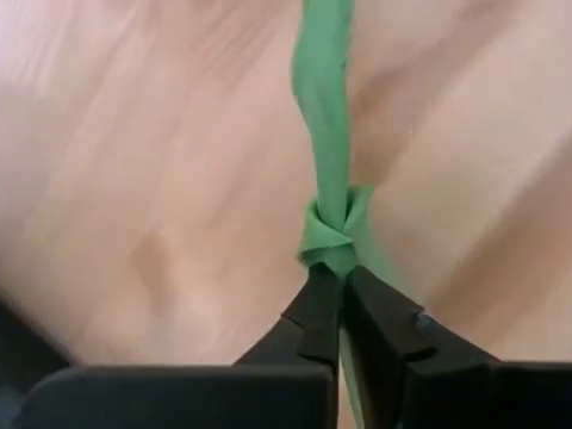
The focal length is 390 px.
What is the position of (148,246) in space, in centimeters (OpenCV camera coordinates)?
(-5.3, 1.2, 15.1)

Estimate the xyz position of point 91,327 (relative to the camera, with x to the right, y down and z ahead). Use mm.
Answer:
(-81, 47, 162)

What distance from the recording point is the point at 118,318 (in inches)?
6.24

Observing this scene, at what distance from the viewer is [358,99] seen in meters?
0.124

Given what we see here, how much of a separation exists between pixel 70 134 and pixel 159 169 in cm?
4.1

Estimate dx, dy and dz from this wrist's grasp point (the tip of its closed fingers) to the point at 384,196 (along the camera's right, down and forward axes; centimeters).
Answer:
(1.8, -2.6, 1.7)

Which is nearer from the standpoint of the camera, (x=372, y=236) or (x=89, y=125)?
(x=372, y=236)

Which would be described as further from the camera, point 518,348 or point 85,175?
point 85,175

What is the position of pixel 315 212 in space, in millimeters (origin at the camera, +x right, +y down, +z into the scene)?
(9, -1, 118)

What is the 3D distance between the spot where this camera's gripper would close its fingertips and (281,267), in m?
0.033

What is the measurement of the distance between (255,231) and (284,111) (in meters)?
0.043

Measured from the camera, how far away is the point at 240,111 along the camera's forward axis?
0.135 metres

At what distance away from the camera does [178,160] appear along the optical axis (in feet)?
0.471

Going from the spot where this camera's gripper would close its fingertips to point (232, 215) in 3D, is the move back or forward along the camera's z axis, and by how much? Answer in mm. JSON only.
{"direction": "forward", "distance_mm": 32}

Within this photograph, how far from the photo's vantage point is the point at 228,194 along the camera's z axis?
0.459 feet

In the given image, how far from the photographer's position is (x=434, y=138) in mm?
120

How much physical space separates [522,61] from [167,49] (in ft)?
0.382

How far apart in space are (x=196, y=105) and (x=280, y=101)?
0.031m

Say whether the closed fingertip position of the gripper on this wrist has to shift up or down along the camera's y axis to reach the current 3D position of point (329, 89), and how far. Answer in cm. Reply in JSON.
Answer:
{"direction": "up", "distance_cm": 5.9}

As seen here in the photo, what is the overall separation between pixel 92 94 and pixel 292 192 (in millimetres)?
86

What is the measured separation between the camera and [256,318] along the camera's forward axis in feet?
0.469

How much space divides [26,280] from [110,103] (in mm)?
86

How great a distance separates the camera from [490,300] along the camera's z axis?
0.397 feet

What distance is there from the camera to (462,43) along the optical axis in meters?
0.114

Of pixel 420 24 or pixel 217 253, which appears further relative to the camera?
pixel 217 253
